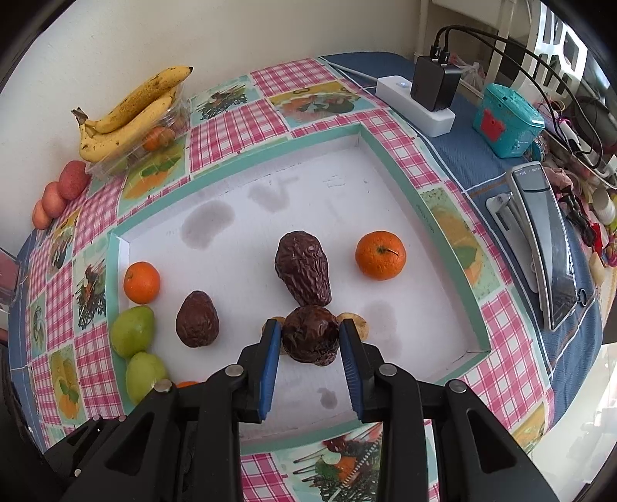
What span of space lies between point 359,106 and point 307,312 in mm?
258

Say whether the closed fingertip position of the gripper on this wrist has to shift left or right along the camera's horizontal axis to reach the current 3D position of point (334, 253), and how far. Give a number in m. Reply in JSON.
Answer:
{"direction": "right", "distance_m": 0.020}

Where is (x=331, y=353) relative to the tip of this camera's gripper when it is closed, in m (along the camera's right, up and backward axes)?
(0.013, -0.015, -0.003)

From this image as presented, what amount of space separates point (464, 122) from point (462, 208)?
172 mm

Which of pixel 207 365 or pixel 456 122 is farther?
pixel 456 122

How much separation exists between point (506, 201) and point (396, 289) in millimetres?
161

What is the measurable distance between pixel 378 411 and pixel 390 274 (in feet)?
0.347

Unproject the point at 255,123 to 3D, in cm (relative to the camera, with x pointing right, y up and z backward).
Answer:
(-6.4, 17.4, -24.9)

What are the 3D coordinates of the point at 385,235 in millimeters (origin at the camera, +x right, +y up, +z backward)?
(54, 20, -155)

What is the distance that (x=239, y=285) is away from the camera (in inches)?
7.24

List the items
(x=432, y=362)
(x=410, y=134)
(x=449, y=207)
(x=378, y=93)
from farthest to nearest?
(x=378, y=93)
(x=410, y=134)
(x=449, y=207)
(x=432, y=362)

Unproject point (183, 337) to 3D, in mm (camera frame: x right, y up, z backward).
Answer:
(-90, -52, -149)

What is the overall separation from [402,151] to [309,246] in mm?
161

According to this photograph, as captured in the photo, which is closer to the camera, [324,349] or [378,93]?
[324,349]

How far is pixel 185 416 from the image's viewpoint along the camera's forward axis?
0.063 metres

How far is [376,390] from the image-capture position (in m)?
0.070

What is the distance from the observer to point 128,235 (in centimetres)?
20.8

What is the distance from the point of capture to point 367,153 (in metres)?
0.209

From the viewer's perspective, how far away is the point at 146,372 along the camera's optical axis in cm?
13.5

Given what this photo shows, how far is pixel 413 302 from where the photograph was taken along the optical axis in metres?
0.165

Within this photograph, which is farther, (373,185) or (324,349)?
(373,185)

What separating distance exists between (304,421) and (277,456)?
0.040 m

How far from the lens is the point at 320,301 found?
15.5 centimetres

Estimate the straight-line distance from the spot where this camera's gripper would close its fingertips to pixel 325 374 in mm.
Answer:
50

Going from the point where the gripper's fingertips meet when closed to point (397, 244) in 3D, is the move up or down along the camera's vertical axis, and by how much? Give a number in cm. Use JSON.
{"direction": "up", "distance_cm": 5.1}

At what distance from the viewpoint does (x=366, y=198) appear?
0.199 metres

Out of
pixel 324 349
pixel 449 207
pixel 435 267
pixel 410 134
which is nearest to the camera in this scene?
pixel 324 349
